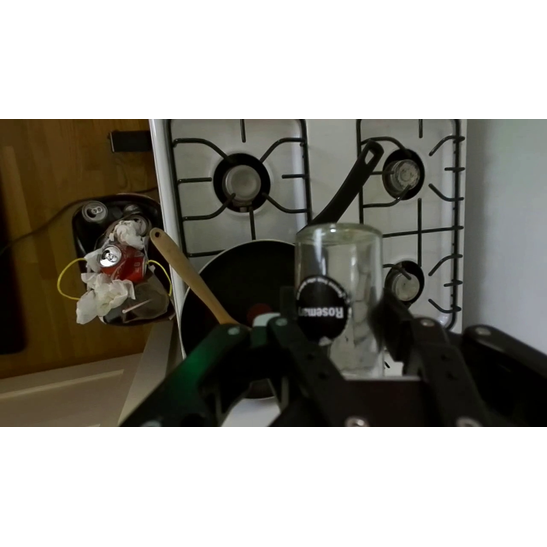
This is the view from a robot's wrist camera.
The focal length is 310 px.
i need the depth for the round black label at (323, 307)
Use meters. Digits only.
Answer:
0.145
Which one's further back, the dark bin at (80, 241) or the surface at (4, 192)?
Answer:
surface at (4, 192)
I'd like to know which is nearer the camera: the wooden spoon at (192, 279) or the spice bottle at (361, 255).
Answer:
spice bottle
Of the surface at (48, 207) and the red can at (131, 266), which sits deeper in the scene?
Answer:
surface at (48, 207)
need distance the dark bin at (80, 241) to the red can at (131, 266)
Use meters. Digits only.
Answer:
0.176
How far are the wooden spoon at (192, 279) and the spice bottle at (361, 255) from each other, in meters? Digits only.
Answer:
0.335
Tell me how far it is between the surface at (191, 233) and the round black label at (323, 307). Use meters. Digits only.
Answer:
0.423
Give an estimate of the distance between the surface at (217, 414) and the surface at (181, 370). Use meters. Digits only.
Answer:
0.020
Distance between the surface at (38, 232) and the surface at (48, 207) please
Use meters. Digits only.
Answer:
0.108
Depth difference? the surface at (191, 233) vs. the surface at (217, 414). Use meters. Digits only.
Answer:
0.423
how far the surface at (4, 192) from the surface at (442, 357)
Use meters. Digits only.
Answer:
1.574
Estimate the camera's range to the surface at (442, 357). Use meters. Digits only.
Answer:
0.097
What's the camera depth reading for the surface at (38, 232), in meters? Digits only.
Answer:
1.242
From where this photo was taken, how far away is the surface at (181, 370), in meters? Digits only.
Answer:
0.097
